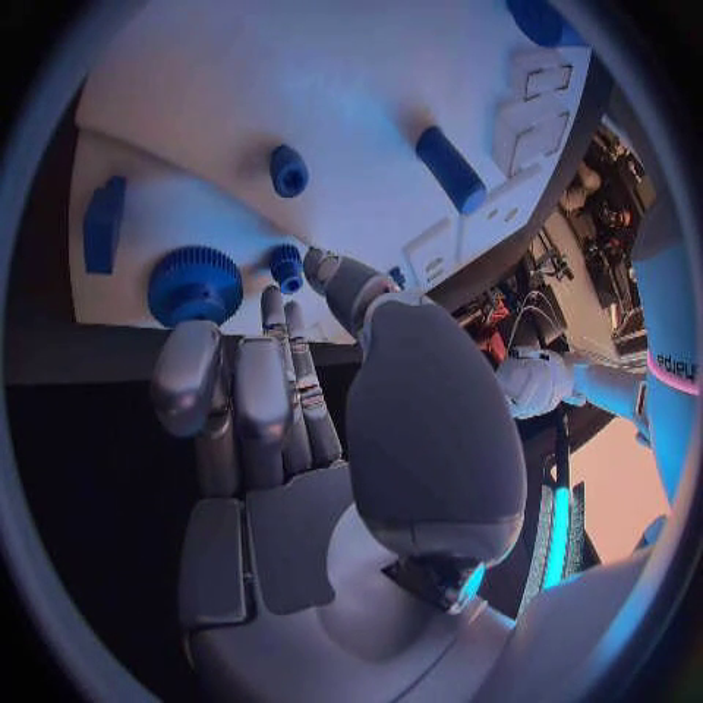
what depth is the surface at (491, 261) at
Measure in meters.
0.319 m
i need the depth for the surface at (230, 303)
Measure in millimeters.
121 mm
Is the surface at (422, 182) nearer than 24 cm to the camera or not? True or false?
true
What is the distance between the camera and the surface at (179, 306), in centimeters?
8.9 cm
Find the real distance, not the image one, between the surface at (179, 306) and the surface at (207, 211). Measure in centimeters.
4.7 cm
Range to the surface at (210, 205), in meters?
0.071 m
